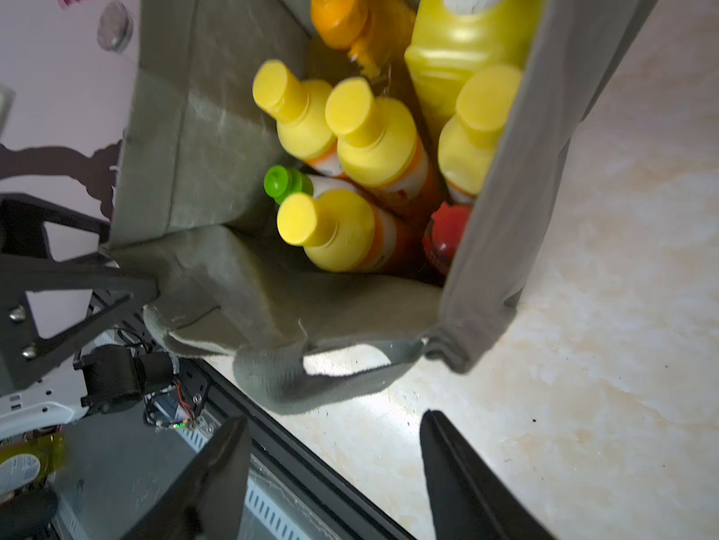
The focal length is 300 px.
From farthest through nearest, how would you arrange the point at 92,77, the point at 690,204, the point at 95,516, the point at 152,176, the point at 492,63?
1. the point at 95,516
2. the point at 92,77
3. the point at 690,204
4. the point at 152,176
5. the point at 492,63

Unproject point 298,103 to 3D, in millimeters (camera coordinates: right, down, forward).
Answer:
(-38, -96, 181)

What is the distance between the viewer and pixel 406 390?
38.2 cm

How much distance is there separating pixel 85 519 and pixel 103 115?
77.7cm

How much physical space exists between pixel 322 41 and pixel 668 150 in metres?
0.33

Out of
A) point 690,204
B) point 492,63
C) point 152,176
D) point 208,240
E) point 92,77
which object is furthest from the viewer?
point 92,77

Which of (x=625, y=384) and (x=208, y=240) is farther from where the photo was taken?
(x=625, y=384)

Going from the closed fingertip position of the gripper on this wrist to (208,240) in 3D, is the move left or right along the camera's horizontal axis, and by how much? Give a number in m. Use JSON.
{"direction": "left", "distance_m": 0.106}

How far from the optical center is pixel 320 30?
194 millimetres

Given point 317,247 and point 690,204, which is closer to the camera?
point 317,247

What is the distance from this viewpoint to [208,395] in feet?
1.63

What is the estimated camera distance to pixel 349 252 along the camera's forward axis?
191 mm

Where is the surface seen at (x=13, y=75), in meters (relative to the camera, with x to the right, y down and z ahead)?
(-0.560, -0.293, 0.430)

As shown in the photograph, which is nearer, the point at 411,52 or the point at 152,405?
the point at 411,52

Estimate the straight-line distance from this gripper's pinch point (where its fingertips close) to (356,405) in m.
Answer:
0.33

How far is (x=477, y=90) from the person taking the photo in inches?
5.55

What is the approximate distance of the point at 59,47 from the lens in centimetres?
46.4

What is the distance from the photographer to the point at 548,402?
0.33 metres

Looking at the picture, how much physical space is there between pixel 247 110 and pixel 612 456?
1.409ft

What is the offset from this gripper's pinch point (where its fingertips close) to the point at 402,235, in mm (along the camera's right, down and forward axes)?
(40, -73, 144)

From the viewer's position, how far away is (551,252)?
1.098 ft

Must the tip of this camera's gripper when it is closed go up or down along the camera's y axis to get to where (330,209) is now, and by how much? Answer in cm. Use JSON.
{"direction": "up", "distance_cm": 8.2}

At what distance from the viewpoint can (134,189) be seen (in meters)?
0.18

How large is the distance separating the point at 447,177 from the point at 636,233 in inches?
9.96

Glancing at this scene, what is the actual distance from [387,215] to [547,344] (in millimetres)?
230

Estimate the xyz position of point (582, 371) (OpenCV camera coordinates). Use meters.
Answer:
(0.218, 0.092, 0.322)

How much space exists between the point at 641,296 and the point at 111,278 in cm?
43.3
